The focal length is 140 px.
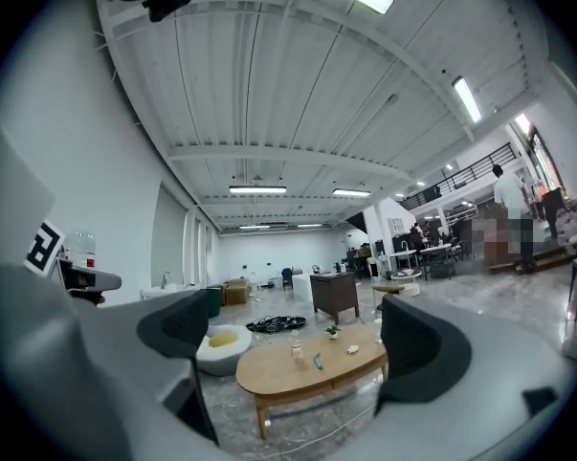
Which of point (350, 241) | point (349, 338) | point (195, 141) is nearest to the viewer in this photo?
point (349, 338)

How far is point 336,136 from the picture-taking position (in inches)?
77.84

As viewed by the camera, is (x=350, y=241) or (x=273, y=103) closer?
(x=273, y=103)

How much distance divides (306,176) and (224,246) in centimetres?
416.5

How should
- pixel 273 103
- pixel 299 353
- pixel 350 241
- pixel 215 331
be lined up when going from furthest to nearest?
pixel 350 241 → pixel 215 331 → pixel 273 103 → pixel 299 353

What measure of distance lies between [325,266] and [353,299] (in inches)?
149.93

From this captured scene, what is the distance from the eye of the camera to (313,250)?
590.2 centimetres

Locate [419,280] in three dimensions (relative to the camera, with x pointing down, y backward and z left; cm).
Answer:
(131.6, -279.2, -331.2)

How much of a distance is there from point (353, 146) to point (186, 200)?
366.0cm

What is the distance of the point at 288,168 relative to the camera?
2749 mm

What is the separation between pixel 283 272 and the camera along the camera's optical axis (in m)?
5.525

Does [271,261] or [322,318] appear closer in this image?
[322,318]

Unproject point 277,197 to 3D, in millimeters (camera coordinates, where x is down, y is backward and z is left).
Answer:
(-931, -3980, 300)

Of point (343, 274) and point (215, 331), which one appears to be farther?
point (343, 274)

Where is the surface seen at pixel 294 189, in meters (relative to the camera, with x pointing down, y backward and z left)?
(-1.070, -3.685, -0.148)

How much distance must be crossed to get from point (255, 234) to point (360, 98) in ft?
17.414

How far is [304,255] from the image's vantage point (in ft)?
18.964

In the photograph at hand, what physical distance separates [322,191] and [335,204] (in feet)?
2.901

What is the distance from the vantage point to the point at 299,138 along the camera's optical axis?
6.544ft

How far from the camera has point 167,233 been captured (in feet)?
7.473

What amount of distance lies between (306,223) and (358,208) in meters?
2.031

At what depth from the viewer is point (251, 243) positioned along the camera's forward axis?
5.625 meters

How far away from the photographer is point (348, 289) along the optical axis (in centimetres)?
208.9
